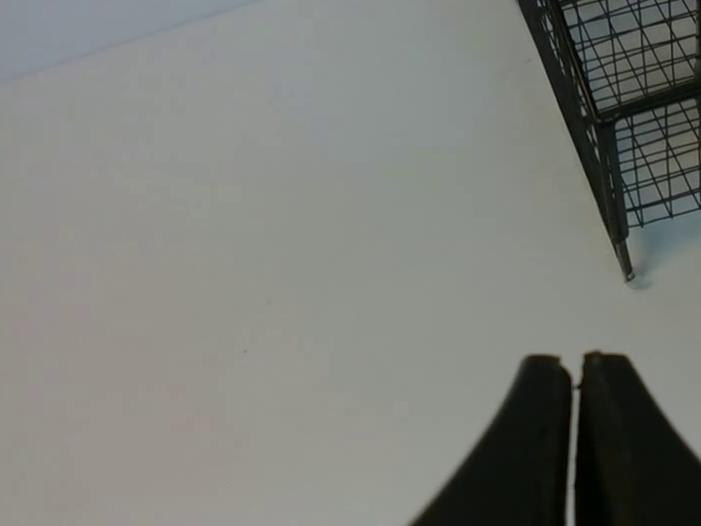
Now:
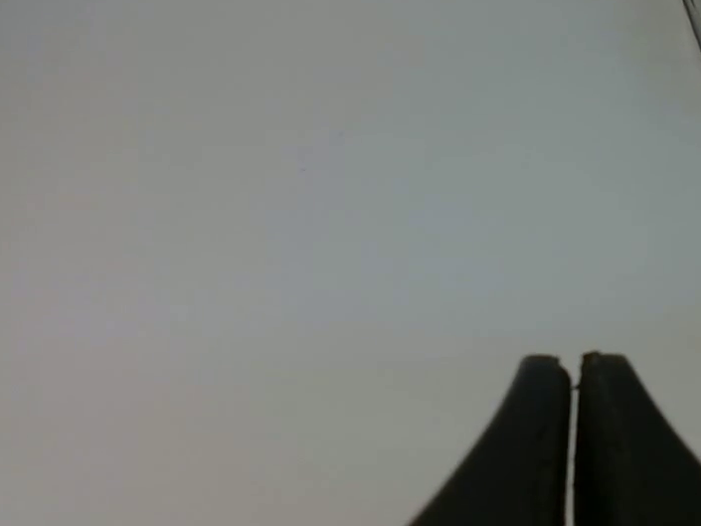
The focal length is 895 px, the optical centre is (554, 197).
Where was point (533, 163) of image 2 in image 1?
[447, 314]
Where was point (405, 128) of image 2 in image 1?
[326, 291]
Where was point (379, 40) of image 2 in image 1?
[282, 184]
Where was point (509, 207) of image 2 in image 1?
[433, 369]
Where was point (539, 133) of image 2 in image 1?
[447, 278]
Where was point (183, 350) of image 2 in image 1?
out of view
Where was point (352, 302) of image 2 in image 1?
[314, 498]
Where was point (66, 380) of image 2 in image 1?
out of view
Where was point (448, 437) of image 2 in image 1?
out of view
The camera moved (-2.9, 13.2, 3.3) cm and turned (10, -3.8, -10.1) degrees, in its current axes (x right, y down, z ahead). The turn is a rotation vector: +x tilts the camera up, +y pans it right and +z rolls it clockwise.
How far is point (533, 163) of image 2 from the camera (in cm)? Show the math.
Match in image 1: (447, 314)
Lens distortion: small
Without the rotation = (447, 314) rotated by (-10, 3.8, 10.1) degrees = (470, 460)
Disparity in y = 460 - 163 = 297 px
Pixels from centre = 460 - 197 = 263 px
Depth = (focal length × move down - pixels from centre × move ahead) / disparity = (895 × 13.2 - 263 × 3.3) / 297 = (11814 - 867.9) / 297 = 10946.1 / 297 = 36.9 cm
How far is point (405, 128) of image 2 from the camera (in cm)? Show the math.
Match in image 1: (326, 291)
Lens distortion: small
Without the rotation = (326, 291) rotated by (-10, 3.8, 10.1) degrees = (355, 412)
Disparity in y = 412 - 128 = 284 px
Pixels from centre = 412 - 197 = 215 px
Depth = (focal length × move down - pixels from centre × move ahead) / disparity = (895 × 13.2 - 215 × 3.3) / 284 = (11814 - 709.5) / 284 = 11104.5 / 284 = 39.1 cm
